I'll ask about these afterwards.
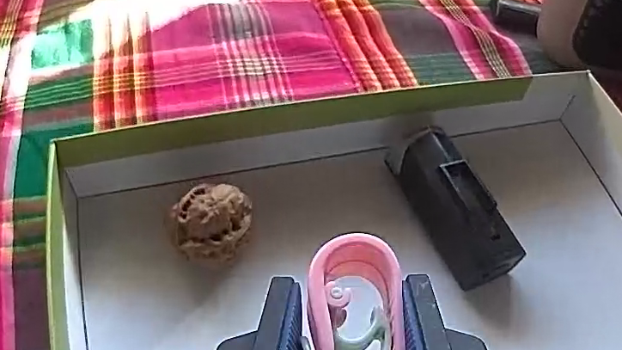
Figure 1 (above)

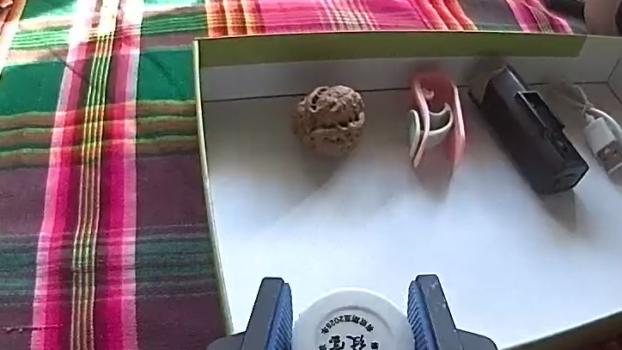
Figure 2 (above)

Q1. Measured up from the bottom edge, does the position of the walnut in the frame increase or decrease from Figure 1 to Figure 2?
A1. increase

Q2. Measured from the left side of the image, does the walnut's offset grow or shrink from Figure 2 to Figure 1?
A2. shrink

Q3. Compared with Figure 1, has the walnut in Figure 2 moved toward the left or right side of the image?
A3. right

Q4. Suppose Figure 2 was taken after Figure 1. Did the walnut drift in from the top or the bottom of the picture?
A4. the bottom

